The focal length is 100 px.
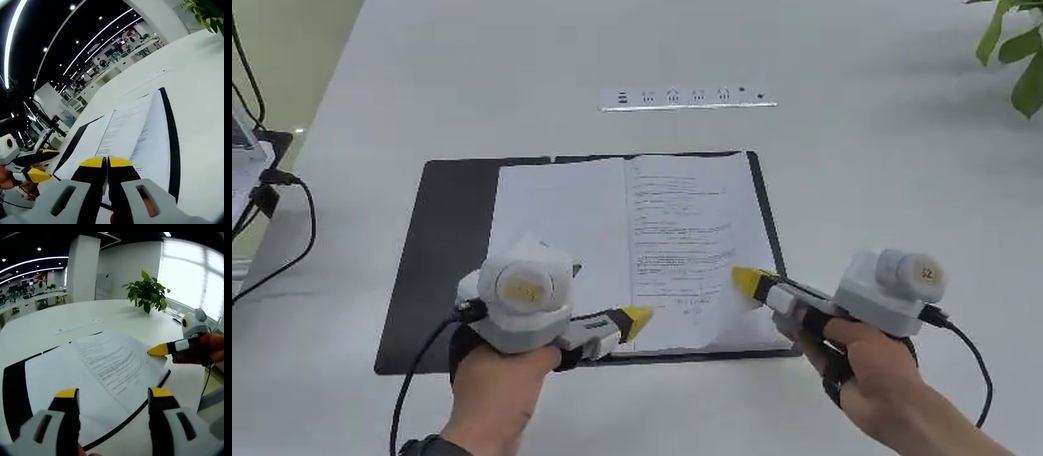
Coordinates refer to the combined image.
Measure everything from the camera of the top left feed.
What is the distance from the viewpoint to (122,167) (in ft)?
0.267

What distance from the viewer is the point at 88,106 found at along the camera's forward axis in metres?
0.845

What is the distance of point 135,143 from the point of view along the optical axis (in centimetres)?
18.7

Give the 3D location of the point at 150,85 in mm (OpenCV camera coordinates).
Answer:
(146, -102, 348)

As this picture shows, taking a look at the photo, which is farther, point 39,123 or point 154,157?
point 39,123

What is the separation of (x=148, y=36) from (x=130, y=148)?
19.017 ft

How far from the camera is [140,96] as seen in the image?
0.337m

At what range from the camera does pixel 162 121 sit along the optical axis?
0.182 m

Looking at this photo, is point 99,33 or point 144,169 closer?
point 144,169

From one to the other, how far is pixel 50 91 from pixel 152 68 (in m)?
5.027

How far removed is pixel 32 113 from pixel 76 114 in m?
3.203

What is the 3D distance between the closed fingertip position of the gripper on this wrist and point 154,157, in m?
0.077

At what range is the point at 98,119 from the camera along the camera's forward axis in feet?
1.425

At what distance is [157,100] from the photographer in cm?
24.3

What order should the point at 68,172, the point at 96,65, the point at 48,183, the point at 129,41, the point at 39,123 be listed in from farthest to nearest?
the point at 96,65
the point at 129,41
the point at 39,123
the point at 48,183
the point at 68,172

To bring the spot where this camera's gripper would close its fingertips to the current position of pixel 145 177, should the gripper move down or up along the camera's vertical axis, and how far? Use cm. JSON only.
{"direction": "down", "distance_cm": 3.0}

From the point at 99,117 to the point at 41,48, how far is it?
3565mm

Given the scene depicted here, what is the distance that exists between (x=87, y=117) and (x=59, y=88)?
547.2cm

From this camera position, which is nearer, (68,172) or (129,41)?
(68,172)

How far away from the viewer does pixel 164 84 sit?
0.935ft

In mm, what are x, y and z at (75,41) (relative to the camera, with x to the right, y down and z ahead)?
(-1554, -3236, 3413)

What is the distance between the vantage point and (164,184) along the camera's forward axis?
8.9 centimetres

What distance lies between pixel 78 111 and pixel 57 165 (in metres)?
3.223

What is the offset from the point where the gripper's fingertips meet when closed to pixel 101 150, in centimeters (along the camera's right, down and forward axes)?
(-2.2, 3.7, 12.3)

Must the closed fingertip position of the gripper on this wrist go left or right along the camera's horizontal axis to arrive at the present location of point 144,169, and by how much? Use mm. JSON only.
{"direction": "right", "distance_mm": 58}

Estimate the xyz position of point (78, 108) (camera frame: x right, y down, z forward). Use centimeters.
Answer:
(-117.1, -11.1, 334.3)

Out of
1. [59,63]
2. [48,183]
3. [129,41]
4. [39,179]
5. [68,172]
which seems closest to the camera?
[39,179]
